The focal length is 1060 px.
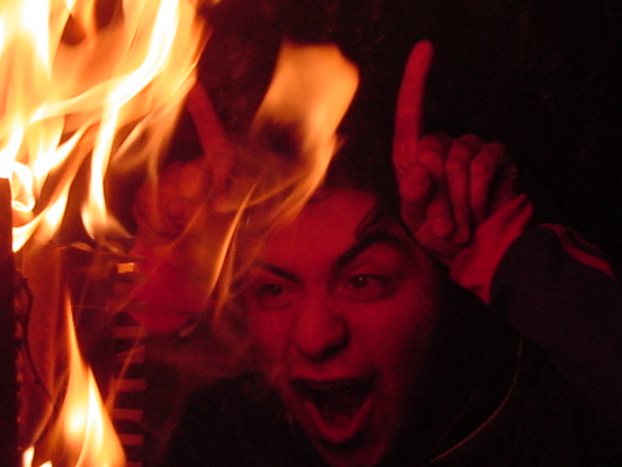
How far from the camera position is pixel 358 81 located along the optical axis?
9.08ft

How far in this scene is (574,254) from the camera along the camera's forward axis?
104 inches

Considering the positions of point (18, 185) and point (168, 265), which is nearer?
point (18, 185)

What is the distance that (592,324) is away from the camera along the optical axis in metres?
2.61

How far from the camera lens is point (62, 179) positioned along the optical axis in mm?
2745

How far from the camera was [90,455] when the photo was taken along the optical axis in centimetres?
204

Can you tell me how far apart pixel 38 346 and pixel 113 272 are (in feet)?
0.66

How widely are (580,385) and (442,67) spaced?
0.88 metres

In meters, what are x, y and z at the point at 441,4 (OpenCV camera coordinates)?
(0.34, -0.60, 2.76)

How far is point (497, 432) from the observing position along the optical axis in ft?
8.95

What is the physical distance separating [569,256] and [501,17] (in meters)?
0.65

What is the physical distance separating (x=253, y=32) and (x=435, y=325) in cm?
93

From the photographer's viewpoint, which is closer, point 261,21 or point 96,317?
point 96,317

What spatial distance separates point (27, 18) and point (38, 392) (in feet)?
3.41

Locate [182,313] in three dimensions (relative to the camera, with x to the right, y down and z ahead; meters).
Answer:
(-0.35, 0.22, 2.91)

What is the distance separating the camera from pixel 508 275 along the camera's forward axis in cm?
269

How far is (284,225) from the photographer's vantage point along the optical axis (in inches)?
112

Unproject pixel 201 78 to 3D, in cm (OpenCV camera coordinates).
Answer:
(-30, -43, 291)

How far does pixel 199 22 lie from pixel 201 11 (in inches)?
1.3

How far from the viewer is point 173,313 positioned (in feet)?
9.55

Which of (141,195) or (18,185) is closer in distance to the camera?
(18,185)
